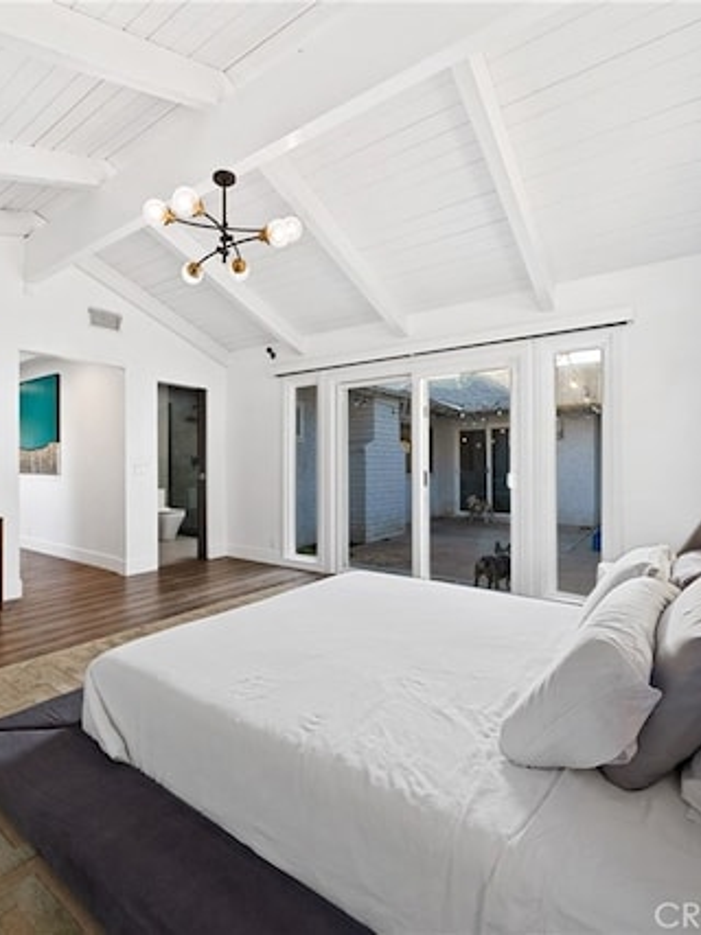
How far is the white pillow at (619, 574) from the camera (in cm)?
192.2
